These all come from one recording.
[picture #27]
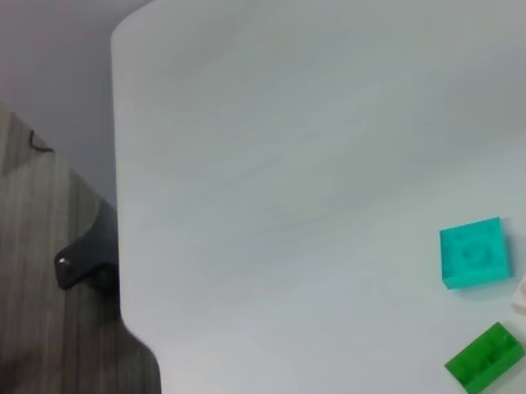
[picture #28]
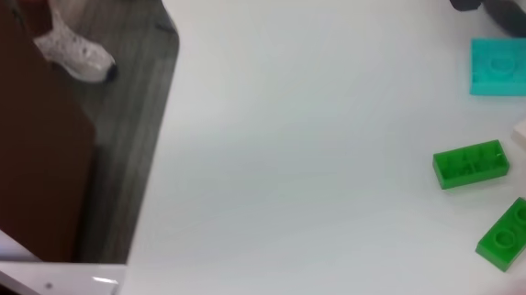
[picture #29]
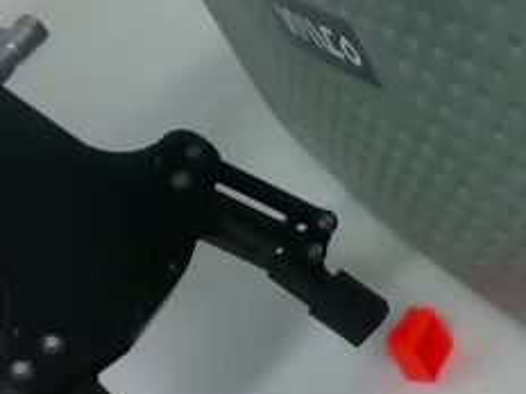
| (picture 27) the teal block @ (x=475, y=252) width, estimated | 34mm |
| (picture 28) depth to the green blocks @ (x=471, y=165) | 270mm |
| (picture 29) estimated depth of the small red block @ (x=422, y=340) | 386mm |
